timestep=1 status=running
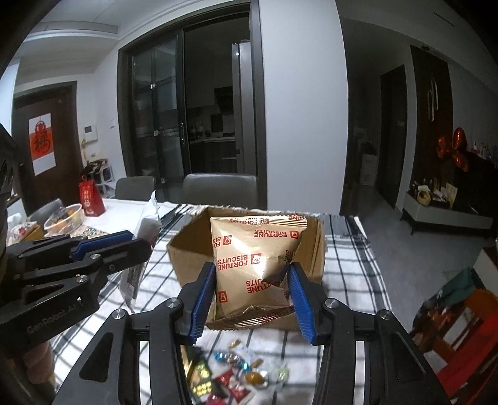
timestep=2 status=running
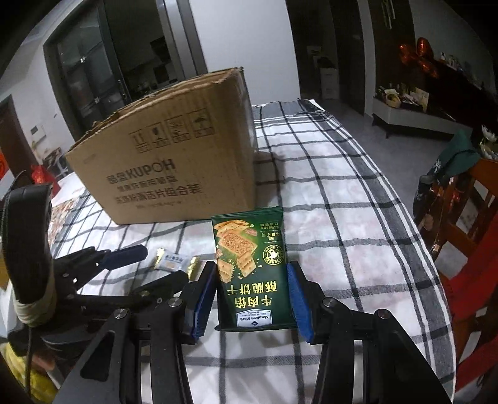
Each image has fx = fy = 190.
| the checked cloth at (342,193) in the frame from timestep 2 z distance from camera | 0.7 feet. |
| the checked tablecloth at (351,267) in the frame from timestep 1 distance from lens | 1.3 feet. |
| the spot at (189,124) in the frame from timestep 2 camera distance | 0.4 feet. |
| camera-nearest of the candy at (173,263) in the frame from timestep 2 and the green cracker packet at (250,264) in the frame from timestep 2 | The green cracker packet. |
